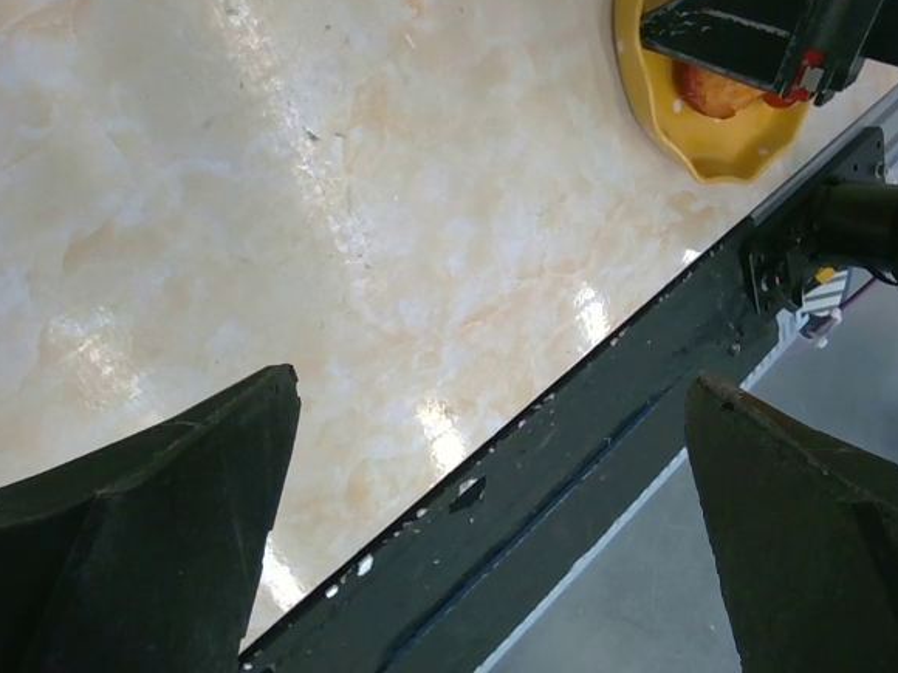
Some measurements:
The distance from the fingertips to the yellow plate @ (726, 150) is 32.2 cm.
